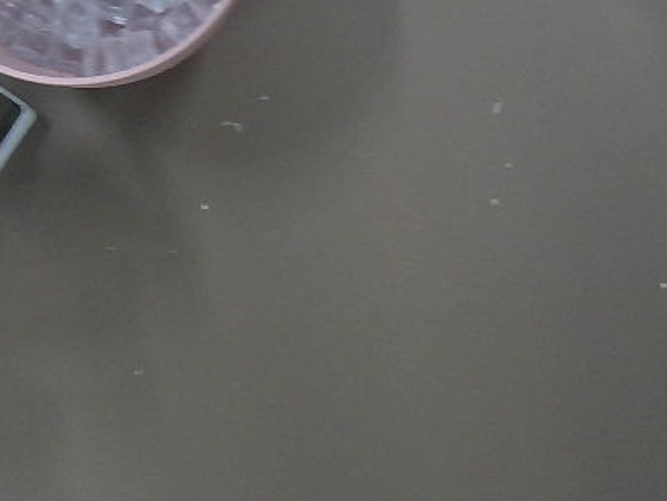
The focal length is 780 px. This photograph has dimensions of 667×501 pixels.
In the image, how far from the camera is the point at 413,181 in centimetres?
48.8

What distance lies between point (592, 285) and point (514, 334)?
0.186 ft

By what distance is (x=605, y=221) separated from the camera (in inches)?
19.30

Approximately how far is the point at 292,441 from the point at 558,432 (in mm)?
161

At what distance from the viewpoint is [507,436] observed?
48.5 centimetres

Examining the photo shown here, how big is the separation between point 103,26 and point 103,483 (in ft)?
0.89

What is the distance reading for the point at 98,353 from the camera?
0.48 meters

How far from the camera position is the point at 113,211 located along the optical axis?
48.2cm

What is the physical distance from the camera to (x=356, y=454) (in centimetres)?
48.2

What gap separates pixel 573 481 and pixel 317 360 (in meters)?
0.17

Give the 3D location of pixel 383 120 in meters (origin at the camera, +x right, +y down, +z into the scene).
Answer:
(0.031, -0.081, 0.488)

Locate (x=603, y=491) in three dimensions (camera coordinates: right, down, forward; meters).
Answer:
(0.162, 0.144, 0.485)

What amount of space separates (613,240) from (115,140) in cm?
31.5

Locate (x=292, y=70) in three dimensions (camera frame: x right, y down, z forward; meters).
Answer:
(-0.026, -0.114, 0.488)

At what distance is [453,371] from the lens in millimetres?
485

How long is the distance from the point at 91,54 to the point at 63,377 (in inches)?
7.67

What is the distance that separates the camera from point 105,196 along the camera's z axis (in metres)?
0.48

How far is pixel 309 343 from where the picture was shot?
48.3 centimetres
